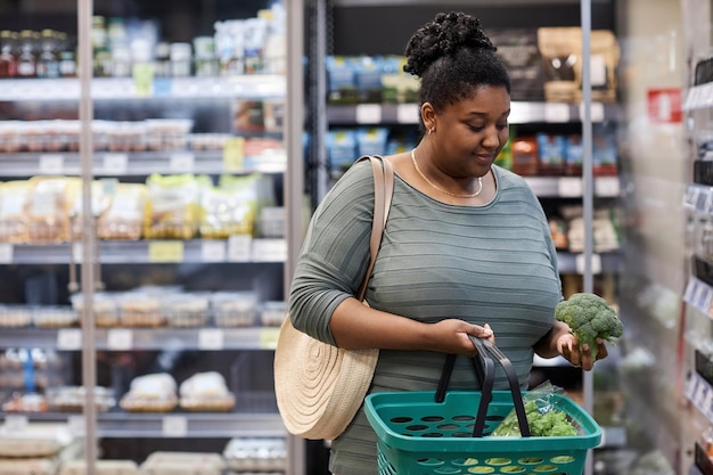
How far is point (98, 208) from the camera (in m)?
3.93
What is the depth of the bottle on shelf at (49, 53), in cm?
393.8
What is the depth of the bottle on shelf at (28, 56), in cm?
396.1
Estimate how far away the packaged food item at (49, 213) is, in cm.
391.0
